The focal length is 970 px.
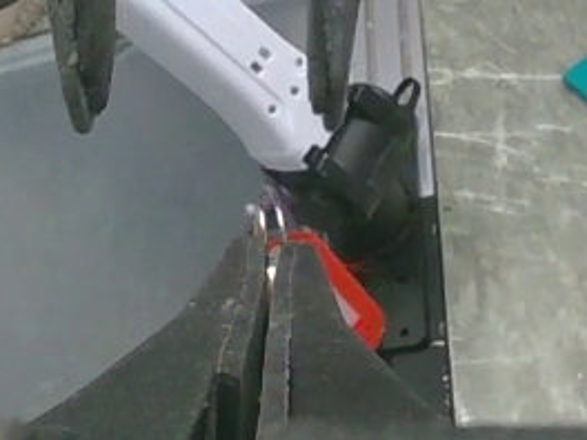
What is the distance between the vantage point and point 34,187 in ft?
2.90

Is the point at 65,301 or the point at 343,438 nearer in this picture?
the point at 343,438

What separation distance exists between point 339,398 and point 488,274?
0.60 meters

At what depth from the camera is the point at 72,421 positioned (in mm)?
81

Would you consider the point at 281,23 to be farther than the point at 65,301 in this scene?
Yes

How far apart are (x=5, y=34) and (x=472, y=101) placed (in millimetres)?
528

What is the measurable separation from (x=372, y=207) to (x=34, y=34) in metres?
0.53

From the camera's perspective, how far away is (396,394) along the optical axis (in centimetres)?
8.7

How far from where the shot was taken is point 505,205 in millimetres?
693

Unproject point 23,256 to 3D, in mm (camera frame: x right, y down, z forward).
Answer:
(-235, 30, 850)

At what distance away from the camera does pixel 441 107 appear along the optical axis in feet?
2.48

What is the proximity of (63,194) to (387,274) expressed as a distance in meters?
0.33

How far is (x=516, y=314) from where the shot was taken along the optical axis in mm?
652

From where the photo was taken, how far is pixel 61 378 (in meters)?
0.77

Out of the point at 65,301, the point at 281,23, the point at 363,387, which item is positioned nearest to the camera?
the point at 363,387

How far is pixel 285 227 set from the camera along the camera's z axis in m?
0.68

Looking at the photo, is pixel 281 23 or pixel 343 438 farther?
pixel 281 23

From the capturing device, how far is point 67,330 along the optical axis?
2.597 ft

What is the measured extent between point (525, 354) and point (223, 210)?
0.27 meters

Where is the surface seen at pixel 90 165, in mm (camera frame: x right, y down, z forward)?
(-183, -50, 871)

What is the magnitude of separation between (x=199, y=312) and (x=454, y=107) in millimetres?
661

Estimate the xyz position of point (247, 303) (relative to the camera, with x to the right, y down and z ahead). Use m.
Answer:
(-0.005, 0.009, 0.114)

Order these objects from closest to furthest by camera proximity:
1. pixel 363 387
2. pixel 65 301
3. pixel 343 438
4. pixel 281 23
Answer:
pixel 343 438 → pixel 363 387 → pixel 65 301 → pixel 281 23
